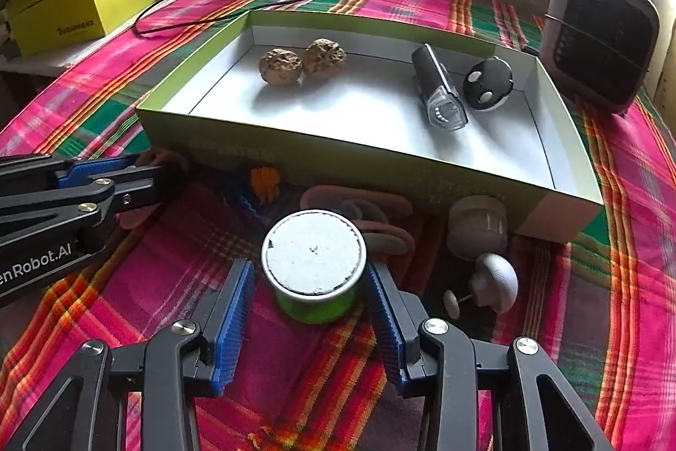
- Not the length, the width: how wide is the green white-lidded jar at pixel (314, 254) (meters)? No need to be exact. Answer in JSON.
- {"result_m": 0.03}
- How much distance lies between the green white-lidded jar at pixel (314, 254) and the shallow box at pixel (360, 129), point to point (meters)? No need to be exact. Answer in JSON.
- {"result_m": 0.10}
